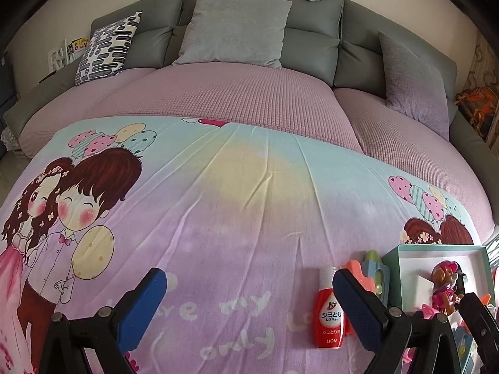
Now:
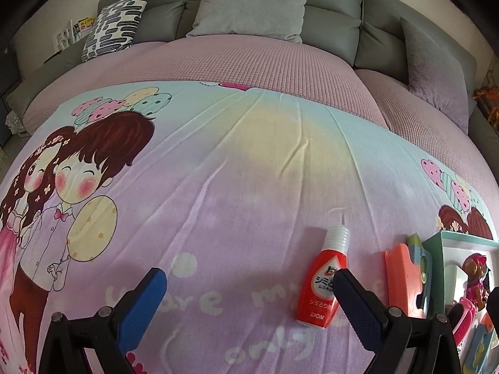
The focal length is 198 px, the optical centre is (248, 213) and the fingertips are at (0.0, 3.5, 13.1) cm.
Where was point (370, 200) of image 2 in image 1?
[327, 223]
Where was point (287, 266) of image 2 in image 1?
[248, 282]
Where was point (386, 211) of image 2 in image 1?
[343, 232]
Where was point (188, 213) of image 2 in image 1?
[170, 240]
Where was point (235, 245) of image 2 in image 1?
[207, 266]
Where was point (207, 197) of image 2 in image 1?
[184, 227]
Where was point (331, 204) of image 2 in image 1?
[289, 229]
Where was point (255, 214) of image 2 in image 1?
[223, 240]
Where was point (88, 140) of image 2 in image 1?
[86, 174]
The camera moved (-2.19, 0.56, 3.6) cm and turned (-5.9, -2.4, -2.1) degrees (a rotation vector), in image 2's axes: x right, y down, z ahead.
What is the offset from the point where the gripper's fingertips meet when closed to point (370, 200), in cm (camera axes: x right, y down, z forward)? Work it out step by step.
Same point in image 1: (327, 223)
Lens distortion: too large to triangulate
Depth by eye ≈ 16.0 cm
Right of the camera ≈ 11.5 cm
Down from the camera ≈ -1.3 cm
Offset = (right, down, depth) - fingertips = (11.5, -1.3, 16.0) - (0.0, 3.5, 13.1) = (11.5, -4.8, 2.9) cm
If I closed now, would that point be between the fingertips? no
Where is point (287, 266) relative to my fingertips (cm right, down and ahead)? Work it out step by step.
Same point in image 1: (248, 282)
Lens distortion: small
Corrected for the turn = (248, 282) rotated by (5.9, 2.4, 2.1) degrees = (254, 260)
Disparity in x = 254 - 287 = -33 px
Pixels from centre = 254 - 248 = 6 px
Depth = (focal length × move right - pixels from centre × move ahead) / disparity = (198 × (-2.19) - 6 × 3.6) / (-33) = (-433.62 - 21.6) / (-33) = -455.22 / (-33) = 13.8 cm
Right of the camera ≈ 2.9 cm
Down from the camera ≈ 3.8 cm
Offset = (right, down, depth) - fingertips = (2.9, 3.8, 13.8) - (0.0, 3.5, 13.1) = (2.9, 0.3, 0.7) cm
If I closed now, would that point be between the fingertips? maybe
